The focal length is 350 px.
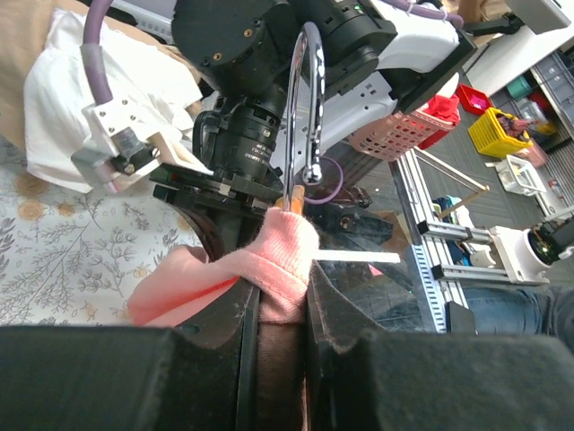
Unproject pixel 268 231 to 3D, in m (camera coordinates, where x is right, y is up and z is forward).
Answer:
(-0.007, -0.004, 0.117)

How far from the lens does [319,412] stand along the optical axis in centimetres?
7.1

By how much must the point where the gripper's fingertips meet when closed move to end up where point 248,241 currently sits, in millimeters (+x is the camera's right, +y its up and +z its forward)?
(-31, 0, 149)

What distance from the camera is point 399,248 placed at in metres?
0.790

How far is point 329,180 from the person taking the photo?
72.7 cm

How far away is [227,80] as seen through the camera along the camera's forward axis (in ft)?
0.733

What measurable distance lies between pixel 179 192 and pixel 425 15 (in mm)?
325

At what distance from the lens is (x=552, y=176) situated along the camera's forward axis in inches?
150.90

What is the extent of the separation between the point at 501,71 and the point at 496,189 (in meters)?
1.609

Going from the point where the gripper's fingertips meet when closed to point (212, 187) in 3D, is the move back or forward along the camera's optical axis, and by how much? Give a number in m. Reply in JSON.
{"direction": "forward", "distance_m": 0.091}

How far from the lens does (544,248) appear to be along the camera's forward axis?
2.856 ft

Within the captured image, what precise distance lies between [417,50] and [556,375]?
0.414m

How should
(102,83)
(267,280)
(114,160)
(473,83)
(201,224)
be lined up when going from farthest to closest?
1. (473,83)
2. (201,224)
3. (114,160)
4. (102,83)
5. (267,280)

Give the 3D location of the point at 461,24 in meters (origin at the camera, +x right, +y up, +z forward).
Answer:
(0.217, 0.246, 0.434)

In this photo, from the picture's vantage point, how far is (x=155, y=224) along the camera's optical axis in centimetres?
52.9

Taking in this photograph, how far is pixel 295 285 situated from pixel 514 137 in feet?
13.058

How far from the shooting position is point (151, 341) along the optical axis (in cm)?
3.4

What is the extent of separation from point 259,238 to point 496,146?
12.525 ft

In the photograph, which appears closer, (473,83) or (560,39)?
(560,39)

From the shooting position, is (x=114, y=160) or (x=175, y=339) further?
(x=114, y=160)

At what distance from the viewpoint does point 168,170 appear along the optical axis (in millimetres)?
251

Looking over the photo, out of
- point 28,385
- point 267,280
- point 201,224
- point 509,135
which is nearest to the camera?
point 28,385

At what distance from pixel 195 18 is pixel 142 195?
1.267 ft

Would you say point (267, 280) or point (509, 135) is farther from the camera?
point (509, 135)

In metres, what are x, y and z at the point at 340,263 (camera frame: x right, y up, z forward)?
(0.099, -0.083, 0.676)

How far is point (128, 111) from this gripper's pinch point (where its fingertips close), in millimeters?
122

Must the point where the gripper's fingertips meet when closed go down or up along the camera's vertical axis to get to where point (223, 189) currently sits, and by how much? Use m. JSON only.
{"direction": "up", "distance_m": 0.040}
